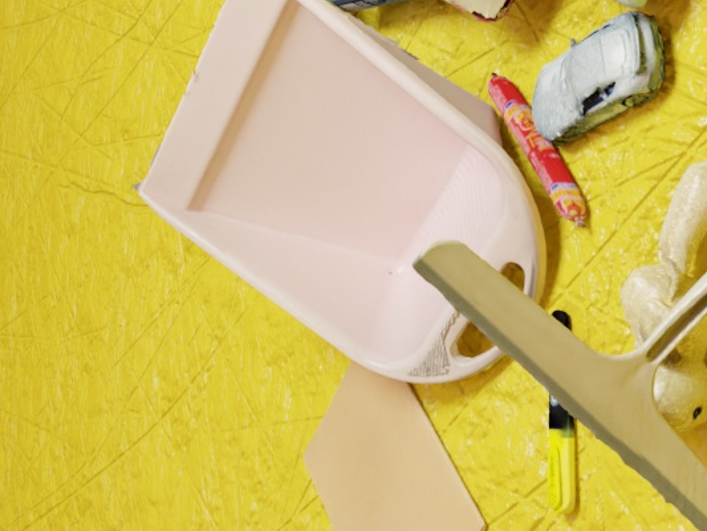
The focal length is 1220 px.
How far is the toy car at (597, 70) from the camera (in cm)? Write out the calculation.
Edges: (531, 111), (663, 42)
Actual size ~ 9.3 cm
Size in the image = sqrt((663 - 531)**2 + (111 - 42)**2) = 149 px
Depth = focal length * actual size / size in the image = 1220 * 9.3 / 149 = 76.1 cm
